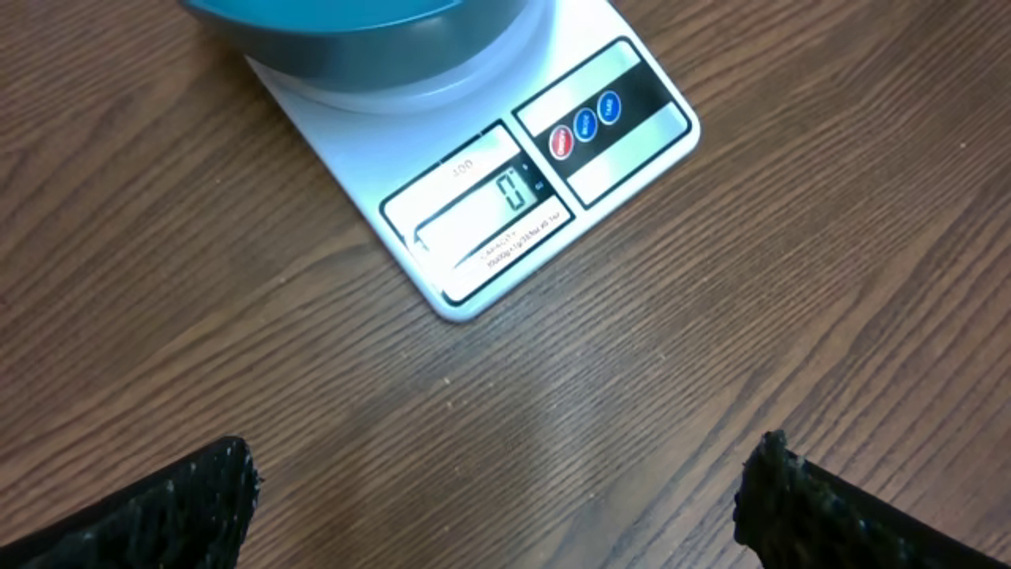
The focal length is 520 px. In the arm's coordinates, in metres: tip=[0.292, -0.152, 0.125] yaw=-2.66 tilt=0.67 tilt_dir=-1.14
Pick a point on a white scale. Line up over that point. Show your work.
White scale: at (485, 158)
Spot straight below the gripper: (493, 425)
Error right in the picture ≈ -0.006 m
Error up in the picture ≈ 0.115 m
Picture right, in the arm's axes = (cos(yaw), sin(yaw)) = (cos(-2.66), sin(-2.66)) = (-0.886, -0.463)
Picture up, in the arm's axes = (-sin(yaw), cos(yaw)) = (0.463, -0.886)
Move = error right · picture right + error up · picture up = -0.006 · (-0.886, -0.463) + 0.115 · (0.463, -0.886) = (0.059, -0.099) m
New position = tip + move = (0.292, -0.152) + (0.059, -0.099) = (0.351, -0.251) m
Length of the move = √(0.059² + (-0.099)²) = 0.115 m
Already lined up (within 0.02 m)? 0.115 ≥ 0.02, so no
